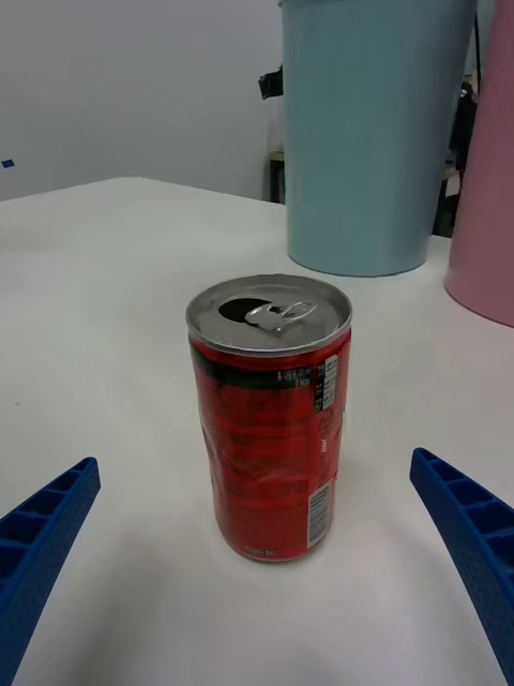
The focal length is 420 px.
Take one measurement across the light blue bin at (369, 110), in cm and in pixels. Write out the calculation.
Real span ≈ 14.1 cm
Opposite edges: (285, 137), (449, 137)
Span in the image = 449 - 285 = 164 px
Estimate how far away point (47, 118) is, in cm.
119.3
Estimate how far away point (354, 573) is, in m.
0.163
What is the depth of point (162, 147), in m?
1.487
